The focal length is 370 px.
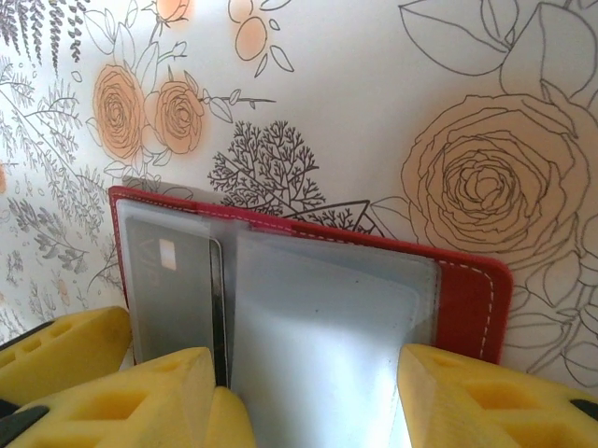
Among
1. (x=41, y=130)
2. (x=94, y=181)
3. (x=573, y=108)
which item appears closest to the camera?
(x=573, y=108)

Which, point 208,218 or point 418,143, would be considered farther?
point 208,218

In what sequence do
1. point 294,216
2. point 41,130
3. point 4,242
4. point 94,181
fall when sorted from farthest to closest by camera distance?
point 4,242
point 41,130
point 94,181
point 294,216

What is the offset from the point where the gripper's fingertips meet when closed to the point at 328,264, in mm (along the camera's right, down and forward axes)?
(6, -24, 10)

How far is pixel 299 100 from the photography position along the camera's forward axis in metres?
0.102

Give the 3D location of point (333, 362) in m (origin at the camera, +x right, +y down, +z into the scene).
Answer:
(0.009, 0.041, 0.107)

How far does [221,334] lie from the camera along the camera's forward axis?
0.133 m

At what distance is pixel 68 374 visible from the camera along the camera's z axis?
165 mm

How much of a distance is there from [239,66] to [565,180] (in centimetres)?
9.1

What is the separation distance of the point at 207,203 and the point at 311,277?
5.2cm

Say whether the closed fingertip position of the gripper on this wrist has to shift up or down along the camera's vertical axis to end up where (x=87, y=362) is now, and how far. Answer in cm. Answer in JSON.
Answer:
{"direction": "down", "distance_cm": 3.0}

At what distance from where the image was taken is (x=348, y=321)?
0.102 metres

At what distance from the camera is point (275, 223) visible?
0.377 ft

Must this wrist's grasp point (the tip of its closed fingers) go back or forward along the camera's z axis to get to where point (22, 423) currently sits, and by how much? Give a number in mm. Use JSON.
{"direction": "back", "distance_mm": 34}

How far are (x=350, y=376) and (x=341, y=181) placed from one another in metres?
0.056

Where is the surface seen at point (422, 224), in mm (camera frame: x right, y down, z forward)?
(30, 0, 89)

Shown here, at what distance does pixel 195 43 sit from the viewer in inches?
4.75

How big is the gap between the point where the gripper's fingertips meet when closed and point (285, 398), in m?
0.035

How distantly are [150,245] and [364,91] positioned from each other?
10.3cm

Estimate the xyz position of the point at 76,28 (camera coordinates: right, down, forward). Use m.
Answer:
(-0.101, -0.087, 0.161)

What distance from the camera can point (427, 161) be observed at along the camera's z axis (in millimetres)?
85

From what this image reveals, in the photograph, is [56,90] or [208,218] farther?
[56,90]

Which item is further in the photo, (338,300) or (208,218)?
(208,218)

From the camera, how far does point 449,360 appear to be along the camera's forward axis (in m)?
0.079

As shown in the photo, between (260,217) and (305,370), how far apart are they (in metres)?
0.050

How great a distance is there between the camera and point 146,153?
0.491 feet

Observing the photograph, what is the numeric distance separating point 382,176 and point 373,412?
67 millimetres
